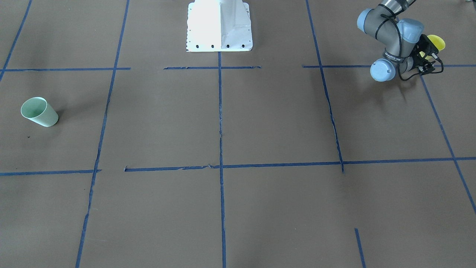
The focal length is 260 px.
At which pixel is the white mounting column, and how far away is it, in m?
(213, 25), 0.997 m
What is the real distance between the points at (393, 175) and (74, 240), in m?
0.997
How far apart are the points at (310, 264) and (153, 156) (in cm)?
57.8
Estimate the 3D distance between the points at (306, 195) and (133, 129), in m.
0.615
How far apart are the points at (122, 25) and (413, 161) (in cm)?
122.0
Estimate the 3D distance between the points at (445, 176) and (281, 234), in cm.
59.0
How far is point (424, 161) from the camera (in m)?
0.873
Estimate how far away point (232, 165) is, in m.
0.838
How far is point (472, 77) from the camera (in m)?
1.034
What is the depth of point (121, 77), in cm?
95.9
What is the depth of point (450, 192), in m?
0.835
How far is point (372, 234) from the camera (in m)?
0.769
